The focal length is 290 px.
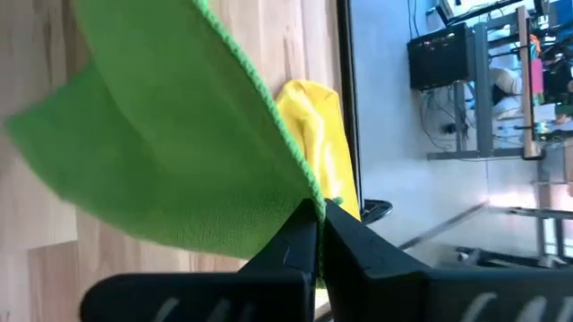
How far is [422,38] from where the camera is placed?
2.758 m

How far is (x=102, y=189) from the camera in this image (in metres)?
0.242

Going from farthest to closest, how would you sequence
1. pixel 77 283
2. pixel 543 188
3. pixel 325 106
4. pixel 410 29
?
pixel 543 188 > pixel 410 29 > pixel 325 106 > pixel 77 283

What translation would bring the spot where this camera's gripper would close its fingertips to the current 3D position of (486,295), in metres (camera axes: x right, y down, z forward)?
(0.014, -0.002, -0.073)

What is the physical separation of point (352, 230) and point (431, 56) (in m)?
3.124

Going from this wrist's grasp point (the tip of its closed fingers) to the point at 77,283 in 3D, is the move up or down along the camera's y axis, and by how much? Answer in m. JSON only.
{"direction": "down", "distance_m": 0.087}

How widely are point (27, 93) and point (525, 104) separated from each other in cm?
297.5

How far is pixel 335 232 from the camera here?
0.254ft

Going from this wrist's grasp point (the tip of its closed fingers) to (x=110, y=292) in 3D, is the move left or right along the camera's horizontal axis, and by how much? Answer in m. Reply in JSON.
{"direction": "left", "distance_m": 0.033}

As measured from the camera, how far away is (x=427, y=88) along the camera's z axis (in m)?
2.851

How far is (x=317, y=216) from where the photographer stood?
0.090 meters

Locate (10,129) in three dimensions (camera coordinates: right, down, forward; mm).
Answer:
(-217, -25, 223)

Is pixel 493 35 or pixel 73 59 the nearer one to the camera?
pixel 73 59

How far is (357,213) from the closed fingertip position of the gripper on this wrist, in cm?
42.0

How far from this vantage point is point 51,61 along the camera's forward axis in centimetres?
24.1

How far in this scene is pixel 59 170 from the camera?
0.781 feet

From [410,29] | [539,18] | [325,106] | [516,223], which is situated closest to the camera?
[325,106]

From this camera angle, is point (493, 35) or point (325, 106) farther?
point (493, 35)

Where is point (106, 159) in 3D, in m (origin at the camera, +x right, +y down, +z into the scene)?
(-0.155, -0.002, 0.243)

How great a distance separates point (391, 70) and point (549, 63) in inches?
49.31

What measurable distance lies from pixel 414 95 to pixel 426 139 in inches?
20.38

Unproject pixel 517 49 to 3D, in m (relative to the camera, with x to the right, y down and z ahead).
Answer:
(1.898, -0.940, 2.412)

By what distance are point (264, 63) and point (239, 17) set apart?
0.214 feet

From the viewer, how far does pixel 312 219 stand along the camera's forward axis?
8.7cm

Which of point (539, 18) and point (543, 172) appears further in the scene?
point (543, 172)

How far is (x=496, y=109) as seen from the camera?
2.599 m

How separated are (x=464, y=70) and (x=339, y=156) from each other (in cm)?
267.8
